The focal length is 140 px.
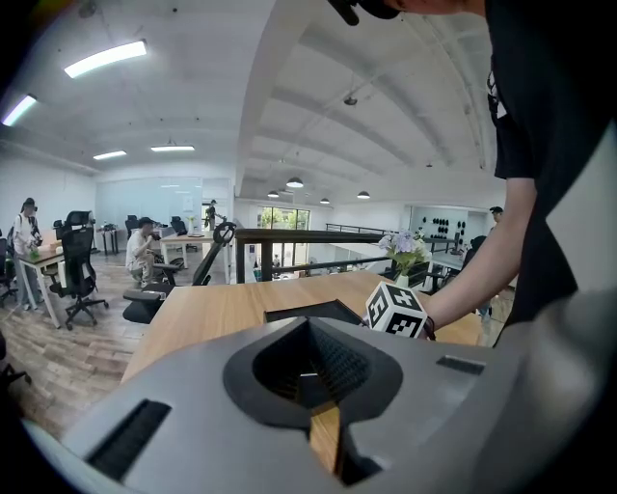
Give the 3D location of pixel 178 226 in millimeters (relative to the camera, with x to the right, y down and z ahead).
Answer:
(-3707, -598, 3341)

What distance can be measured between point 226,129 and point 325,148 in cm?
308.0

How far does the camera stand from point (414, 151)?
368.4 cm

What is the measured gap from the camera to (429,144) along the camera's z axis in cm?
299.7

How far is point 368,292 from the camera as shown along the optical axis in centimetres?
69.6

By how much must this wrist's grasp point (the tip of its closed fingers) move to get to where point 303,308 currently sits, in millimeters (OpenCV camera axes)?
(-24, 133, 313)

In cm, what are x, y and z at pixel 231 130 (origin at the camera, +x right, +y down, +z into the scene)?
(-212.2, -323.6, 312.8)

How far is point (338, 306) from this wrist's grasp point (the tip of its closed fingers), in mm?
373

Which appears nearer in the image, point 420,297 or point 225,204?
point 420,297

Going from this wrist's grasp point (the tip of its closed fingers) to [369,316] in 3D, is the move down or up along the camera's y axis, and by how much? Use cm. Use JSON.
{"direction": "down", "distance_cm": 6.7}

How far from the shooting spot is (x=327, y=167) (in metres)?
5.423

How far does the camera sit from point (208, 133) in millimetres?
3036

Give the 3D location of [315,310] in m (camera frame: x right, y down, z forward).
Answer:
(0.022, 0.191, 0.418)

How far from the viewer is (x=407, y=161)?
4.350 m

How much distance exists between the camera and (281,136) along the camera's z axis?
12.062ft

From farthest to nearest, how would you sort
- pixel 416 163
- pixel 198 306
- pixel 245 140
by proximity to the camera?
pixel 416 163, pixel 245 140, pixel 198 306

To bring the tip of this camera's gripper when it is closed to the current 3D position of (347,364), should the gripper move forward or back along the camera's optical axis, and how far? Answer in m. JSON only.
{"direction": "back", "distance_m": 0.049}

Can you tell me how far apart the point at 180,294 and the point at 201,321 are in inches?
9.12

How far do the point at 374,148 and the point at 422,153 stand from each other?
5.512 ft

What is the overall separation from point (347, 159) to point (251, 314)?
5.888 metres

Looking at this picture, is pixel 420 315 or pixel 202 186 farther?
pixel 202 186

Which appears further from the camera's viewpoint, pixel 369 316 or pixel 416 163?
pixel 416 163

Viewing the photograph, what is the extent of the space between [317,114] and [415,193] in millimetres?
4780

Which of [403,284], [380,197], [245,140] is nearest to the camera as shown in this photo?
[403,284]

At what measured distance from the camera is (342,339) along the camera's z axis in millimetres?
73

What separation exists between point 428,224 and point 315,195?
5.454m

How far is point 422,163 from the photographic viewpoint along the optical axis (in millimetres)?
4166
